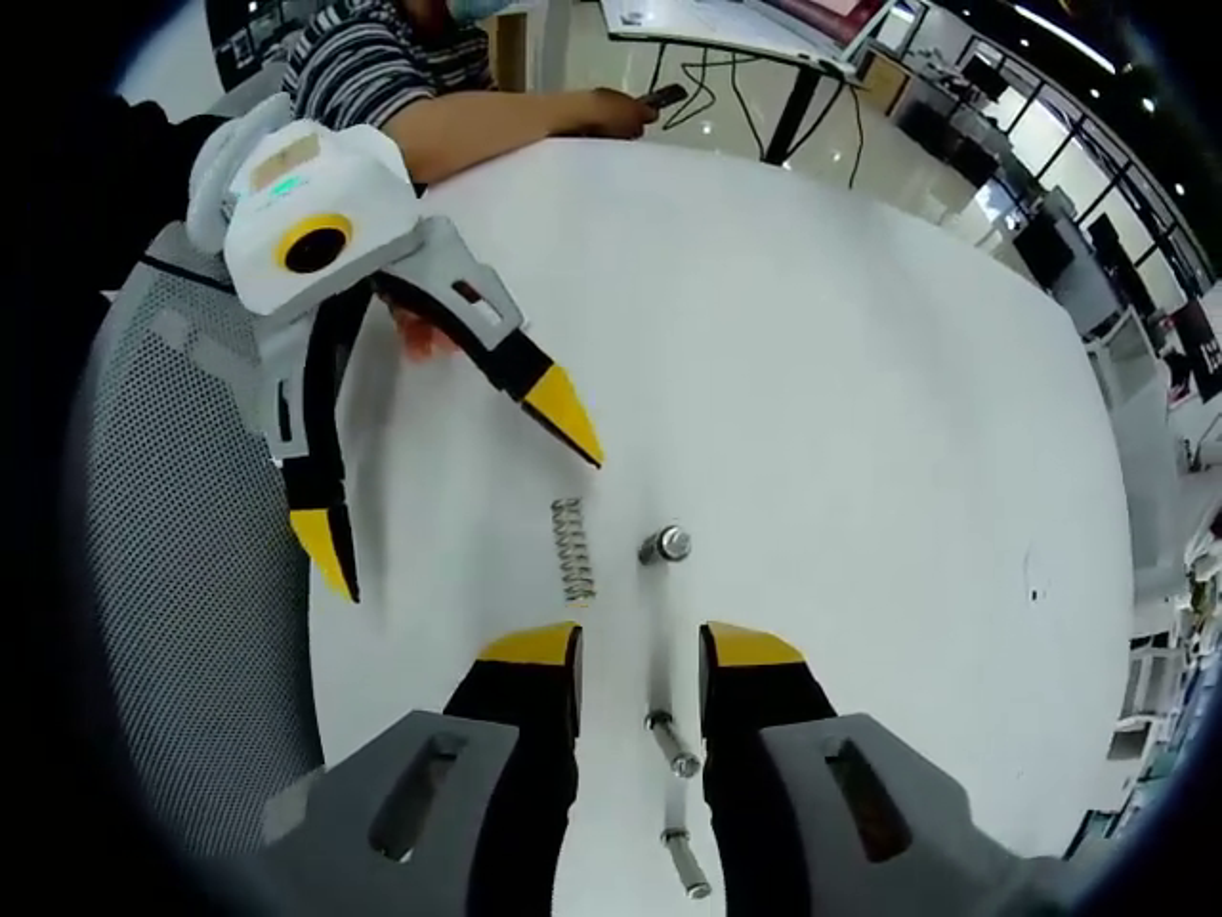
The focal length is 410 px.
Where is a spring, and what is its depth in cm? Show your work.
Pixel: (566, 511)
Edges: (564, 498), (581, 606)
Span in the image = sqrt((581 - 564)**2 + (606 - 498)**2) = 109 px
Real span ~ 5.7 cm
Distance from the camera = focal length * real span / span in the image = 410 * 5.7 / 109 = 21.4 cm
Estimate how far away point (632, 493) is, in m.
0.218
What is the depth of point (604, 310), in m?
0.256
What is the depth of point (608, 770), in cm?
16.6
